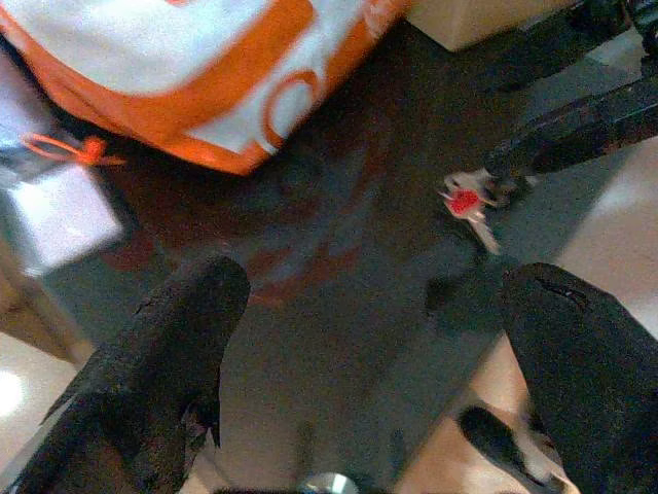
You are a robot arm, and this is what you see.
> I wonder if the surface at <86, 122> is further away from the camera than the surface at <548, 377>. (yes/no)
yes
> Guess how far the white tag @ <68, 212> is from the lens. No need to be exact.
11 inches
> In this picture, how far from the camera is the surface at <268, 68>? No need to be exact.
10 inches
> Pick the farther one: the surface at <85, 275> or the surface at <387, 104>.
the surface at <387, 104>
